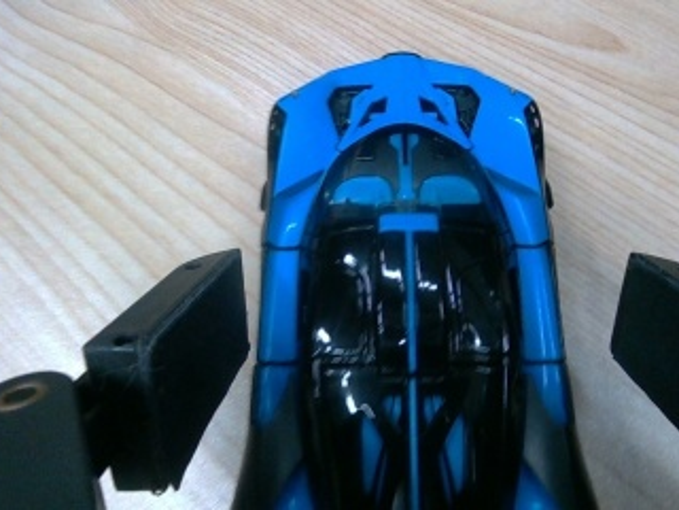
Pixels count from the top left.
Q1. Camera-to-point [582, 202] range?
A1. 124 millimetres.

Q2. Which of point [323, 334] and point [81, 209] is the camera farther from?
A2. Point [81, 209].

Q3. Give the depth of point [24, 188] relative to the camera.
A3. 146 millimetres.

Q4. Is point [433, 111] more than 200 millimetres from where the picture was taken? (yes/no)
A4. No.

Q5. what depth is point [217, 377] at
A5. 81 millimetres.

Q6. Along the viewing direction, how far away is point [654, 37]?
A6. 143 millimetres.

